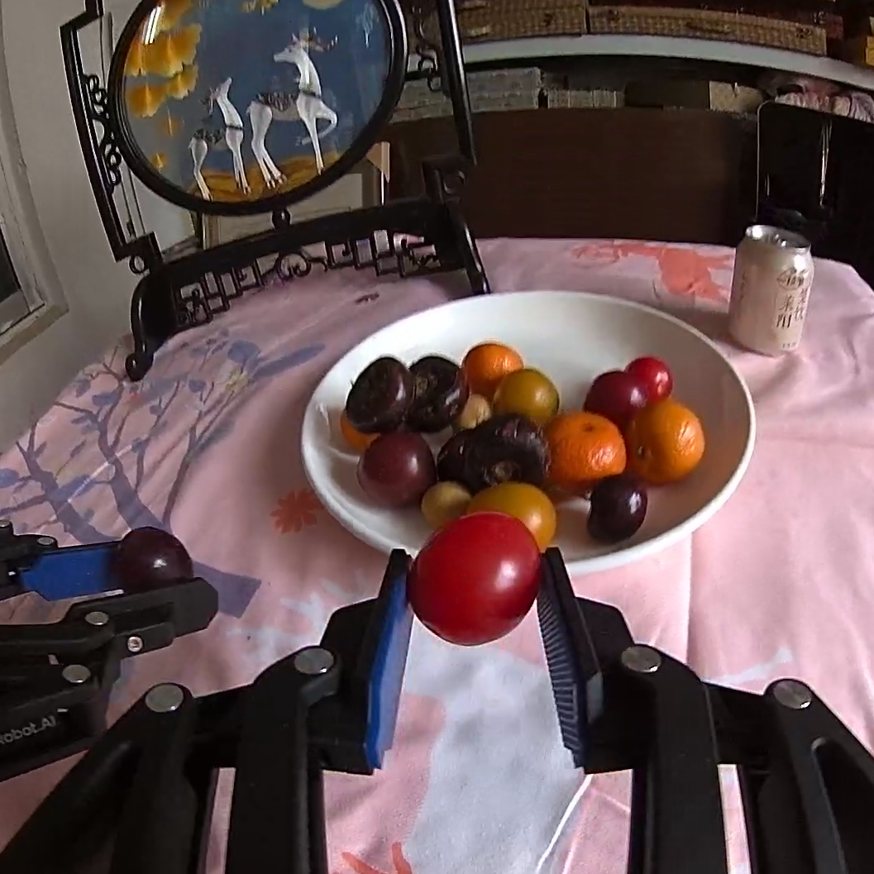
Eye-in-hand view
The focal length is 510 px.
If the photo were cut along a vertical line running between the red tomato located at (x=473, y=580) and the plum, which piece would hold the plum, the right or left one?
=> left
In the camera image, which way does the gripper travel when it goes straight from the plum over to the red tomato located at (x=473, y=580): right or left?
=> right
